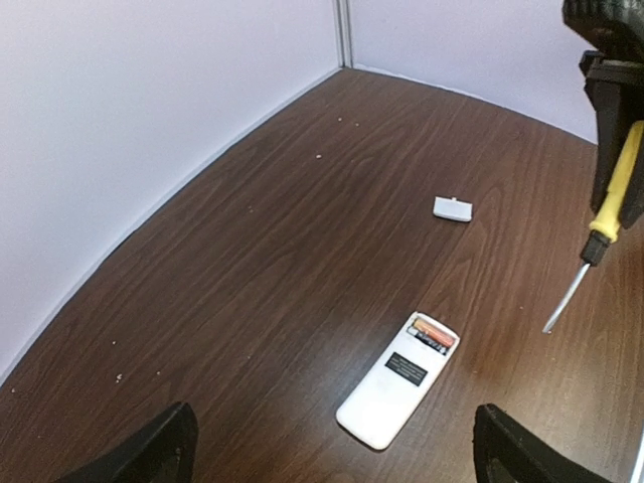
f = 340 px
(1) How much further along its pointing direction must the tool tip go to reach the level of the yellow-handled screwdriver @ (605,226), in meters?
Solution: 0.079 meters ahead.
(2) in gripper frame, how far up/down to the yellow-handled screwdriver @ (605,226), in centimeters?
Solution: The gripper should go 3.8 centimeters up.
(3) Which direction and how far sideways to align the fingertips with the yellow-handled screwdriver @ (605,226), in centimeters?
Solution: Looks like 15.2 centimeters right.
